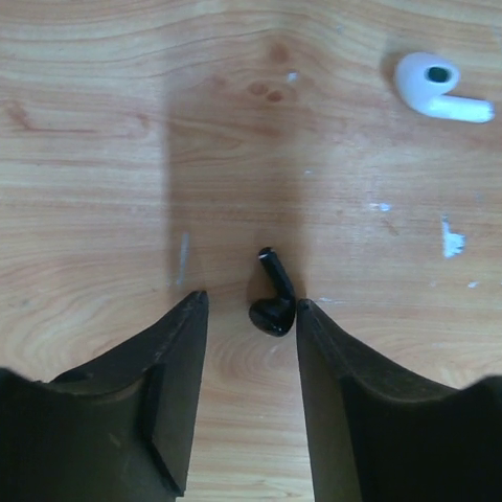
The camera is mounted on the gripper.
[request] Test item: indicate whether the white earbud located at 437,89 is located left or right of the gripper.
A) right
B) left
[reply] A
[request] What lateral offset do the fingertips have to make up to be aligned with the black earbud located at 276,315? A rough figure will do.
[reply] right: 0.01 m
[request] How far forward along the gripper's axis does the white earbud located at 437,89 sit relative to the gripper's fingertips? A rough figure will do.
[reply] 0.02 m
